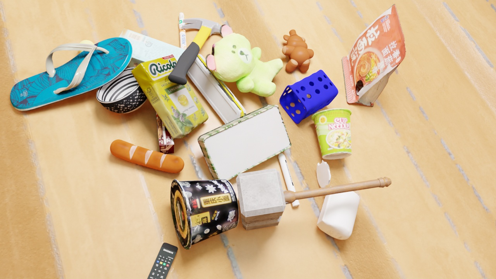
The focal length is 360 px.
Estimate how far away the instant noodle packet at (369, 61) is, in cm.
92.1
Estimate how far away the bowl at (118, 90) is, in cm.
82.2
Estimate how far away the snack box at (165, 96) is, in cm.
80.4
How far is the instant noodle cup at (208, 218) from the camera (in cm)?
72.5
